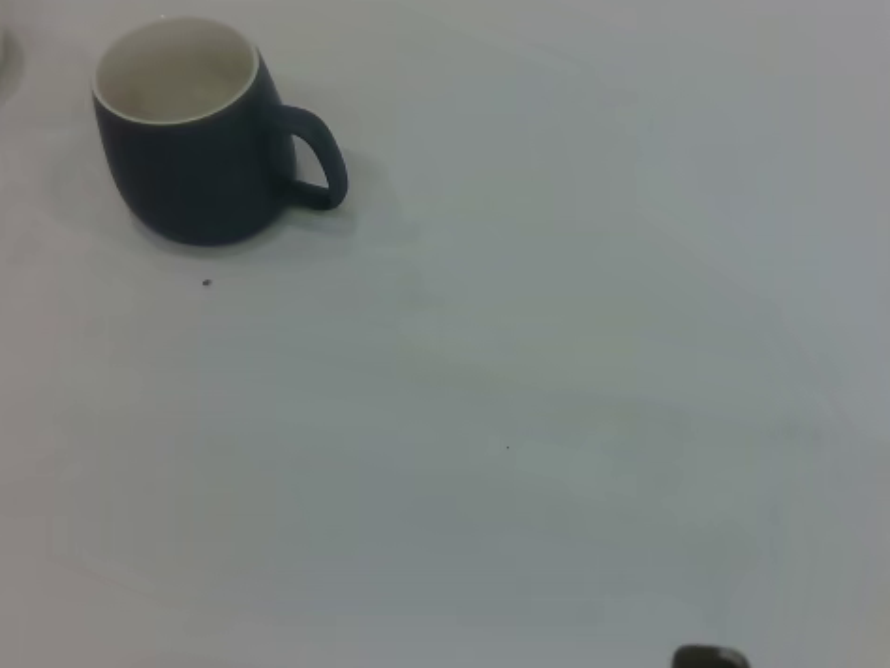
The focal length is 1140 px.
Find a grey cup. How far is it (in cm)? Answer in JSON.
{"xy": [199, 134], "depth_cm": 53.8}
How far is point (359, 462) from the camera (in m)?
0.538
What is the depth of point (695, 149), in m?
0.646
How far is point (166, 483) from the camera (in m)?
0.533
